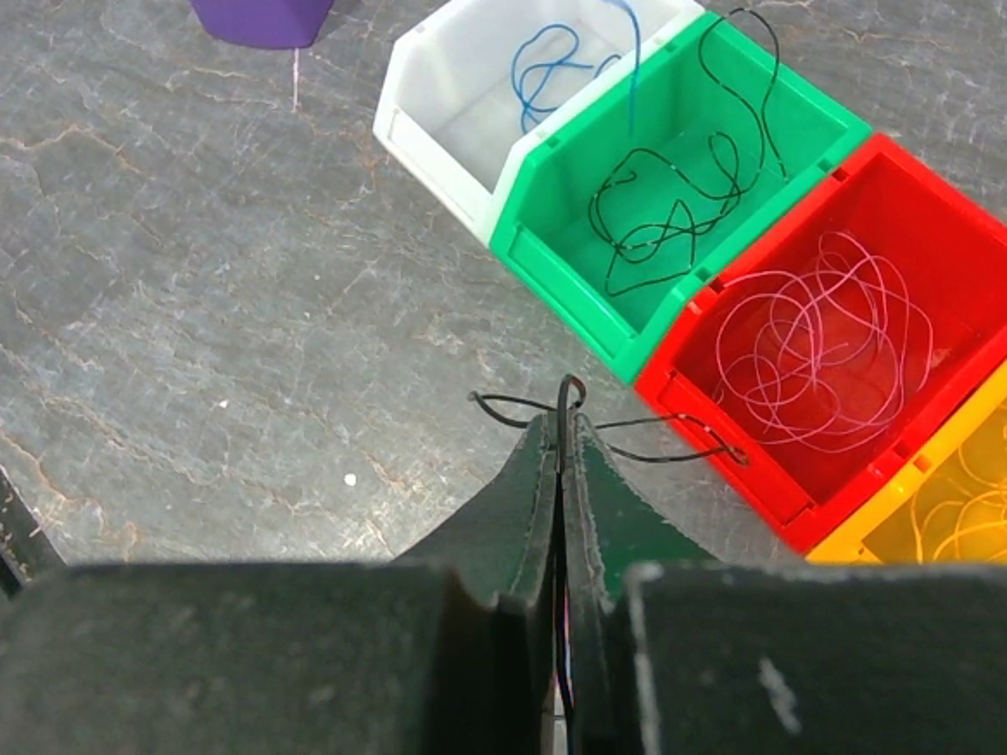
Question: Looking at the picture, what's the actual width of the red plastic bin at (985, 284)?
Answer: around 118 mm

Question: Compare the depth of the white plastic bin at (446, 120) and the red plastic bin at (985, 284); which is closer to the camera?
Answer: the red plastic bin

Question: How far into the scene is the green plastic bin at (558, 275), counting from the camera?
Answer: around 415 mm

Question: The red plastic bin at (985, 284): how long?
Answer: around 180 mm

